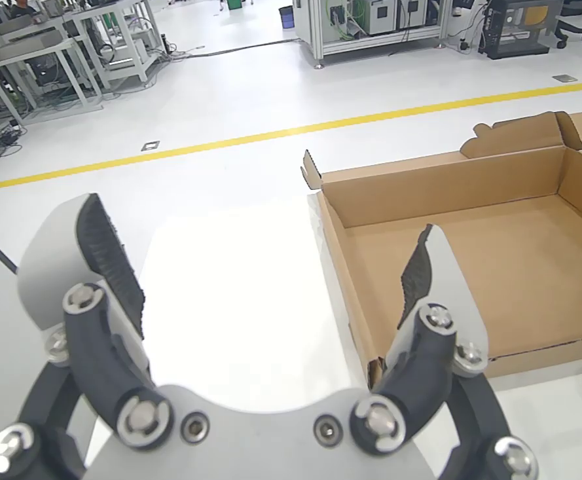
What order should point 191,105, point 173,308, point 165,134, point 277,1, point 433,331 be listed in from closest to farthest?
1. point 433,331
2. point 173,308
3. point 165,134
4. point 191,105
5. point 277,1

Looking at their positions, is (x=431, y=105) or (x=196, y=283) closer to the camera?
(x=196, y=283)

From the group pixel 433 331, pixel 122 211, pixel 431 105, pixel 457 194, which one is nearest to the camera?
pixel 433 331

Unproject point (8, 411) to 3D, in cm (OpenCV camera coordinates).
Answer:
(-40.7, 25.2, 41.2)

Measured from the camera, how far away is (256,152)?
1910 mm

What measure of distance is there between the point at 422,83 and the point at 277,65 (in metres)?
1.441

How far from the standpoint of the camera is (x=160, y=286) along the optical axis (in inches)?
15.09

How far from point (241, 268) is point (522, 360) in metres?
0.282

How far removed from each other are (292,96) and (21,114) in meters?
3.119

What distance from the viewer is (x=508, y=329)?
11.98 inches

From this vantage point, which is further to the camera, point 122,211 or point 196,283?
point 122,211

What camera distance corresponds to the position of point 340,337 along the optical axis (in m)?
0.329

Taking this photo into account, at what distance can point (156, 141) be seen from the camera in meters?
2.210

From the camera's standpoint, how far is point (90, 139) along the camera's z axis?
2393 mm

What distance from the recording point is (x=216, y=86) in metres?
2.807

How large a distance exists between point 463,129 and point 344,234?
1807 millimetres

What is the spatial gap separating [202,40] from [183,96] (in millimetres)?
1921

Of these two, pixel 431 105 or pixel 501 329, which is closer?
pixel 501 329

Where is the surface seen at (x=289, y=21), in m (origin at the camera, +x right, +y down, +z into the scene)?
(0.000, -2.863, 3.839)

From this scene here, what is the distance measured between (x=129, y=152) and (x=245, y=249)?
2180mm

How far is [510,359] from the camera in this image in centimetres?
24.7

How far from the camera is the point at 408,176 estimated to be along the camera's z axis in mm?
399

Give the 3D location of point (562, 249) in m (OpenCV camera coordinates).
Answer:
(0.300, 0.010, 0.360)
